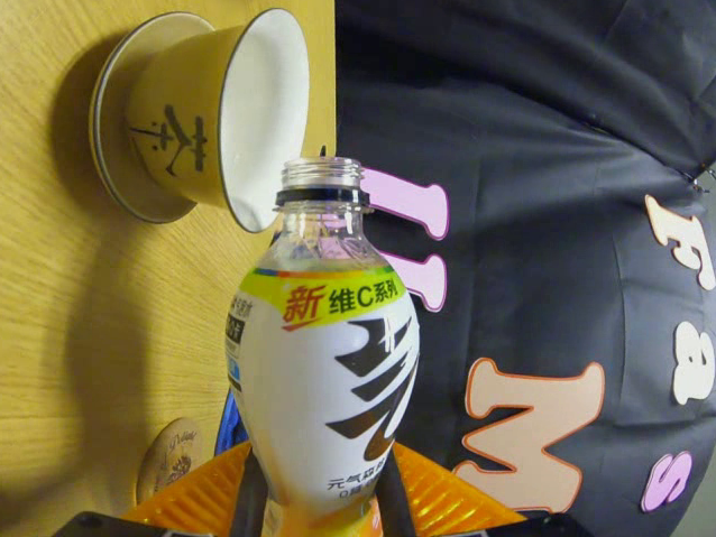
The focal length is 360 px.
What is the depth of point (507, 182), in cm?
64.1
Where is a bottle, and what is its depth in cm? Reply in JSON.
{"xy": [322, 329], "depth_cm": 8.5}
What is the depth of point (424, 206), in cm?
66.4
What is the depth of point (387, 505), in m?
0.092
